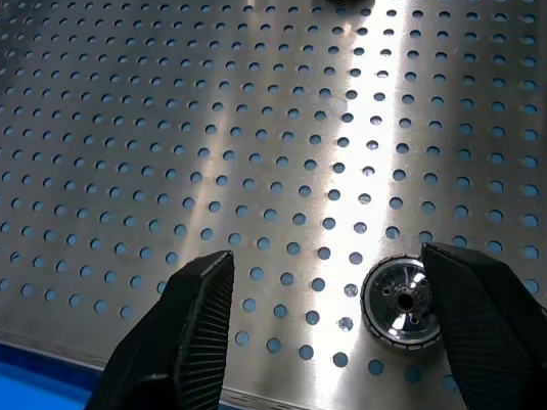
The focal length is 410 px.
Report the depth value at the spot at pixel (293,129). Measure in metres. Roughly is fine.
about 0.23m

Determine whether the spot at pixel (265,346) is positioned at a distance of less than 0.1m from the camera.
no

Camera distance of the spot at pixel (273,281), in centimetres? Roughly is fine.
about 20cm

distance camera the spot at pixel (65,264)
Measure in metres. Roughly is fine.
about 0.23m

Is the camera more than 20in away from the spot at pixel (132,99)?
no

